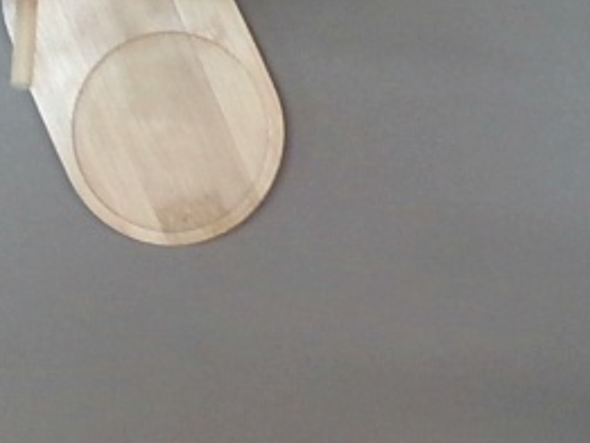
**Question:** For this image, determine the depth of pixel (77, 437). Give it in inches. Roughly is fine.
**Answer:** 22 inches

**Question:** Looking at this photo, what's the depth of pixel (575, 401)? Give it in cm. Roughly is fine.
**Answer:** 56 centimetres

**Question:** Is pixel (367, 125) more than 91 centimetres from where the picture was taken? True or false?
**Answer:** false

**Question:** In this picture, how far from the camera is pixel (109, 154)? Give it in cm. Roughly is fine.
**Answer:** 54 centimetres

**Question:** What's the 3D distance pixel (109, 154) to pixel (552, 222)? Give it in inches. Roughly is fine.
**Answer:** 11 inches

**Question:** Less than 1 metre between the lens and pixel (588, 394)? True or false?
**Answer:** true

